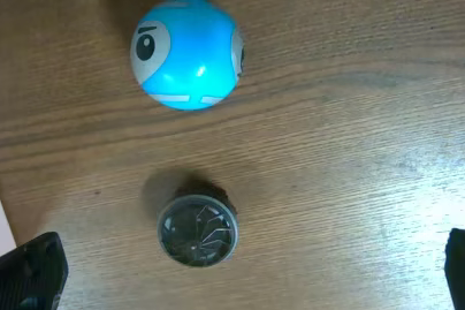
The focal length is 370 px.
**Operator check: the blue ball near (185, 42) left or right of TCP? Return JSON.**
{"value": "left"}

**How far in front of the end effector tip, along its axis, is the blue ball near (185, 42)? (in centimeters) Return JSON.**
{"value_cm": 10.4}

